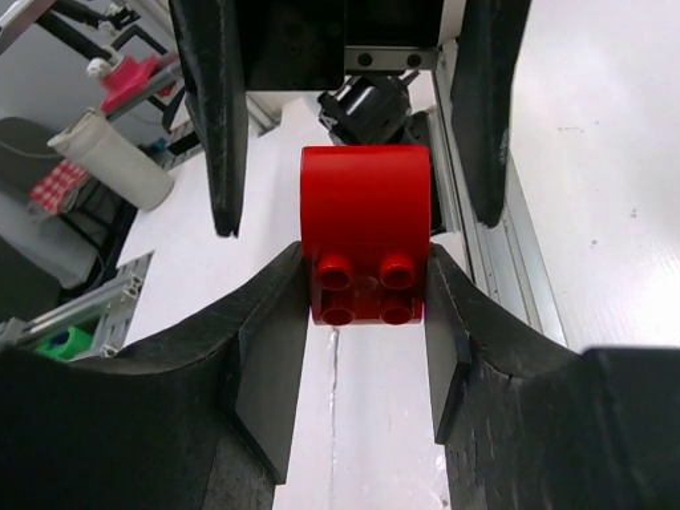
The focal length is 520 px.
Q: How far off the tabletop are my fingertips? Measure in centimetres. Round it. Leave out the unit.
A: 29
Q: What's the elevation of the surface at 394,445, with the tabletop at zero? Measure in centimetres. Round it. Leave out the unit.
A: 0
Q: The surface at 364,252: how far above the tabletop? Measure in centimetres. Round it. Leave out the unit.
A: 30
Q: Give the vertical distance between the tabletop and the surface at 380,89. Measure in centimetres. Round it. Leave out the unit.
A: 13
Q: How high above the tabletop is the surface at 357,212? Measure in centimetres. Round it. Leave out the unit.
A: 31
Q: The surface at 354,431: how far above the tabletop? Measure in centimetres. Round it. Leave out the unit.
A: 0
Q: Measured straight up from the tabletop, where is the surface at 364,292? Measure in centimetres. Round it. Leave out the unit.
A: 29
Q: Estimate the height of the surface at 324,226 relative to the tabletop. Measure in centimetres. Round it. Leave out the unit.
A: 31
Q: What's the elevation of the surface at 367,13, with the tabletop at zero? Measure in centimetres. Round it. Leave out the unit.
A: 31
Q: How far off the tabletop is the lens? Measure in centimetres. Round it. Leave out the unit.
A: 39
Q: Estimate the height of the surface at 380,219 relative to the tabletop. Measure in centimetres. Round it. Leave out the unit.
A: 31
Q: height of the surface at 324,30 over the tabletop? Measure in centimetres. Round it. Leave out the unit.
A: 32
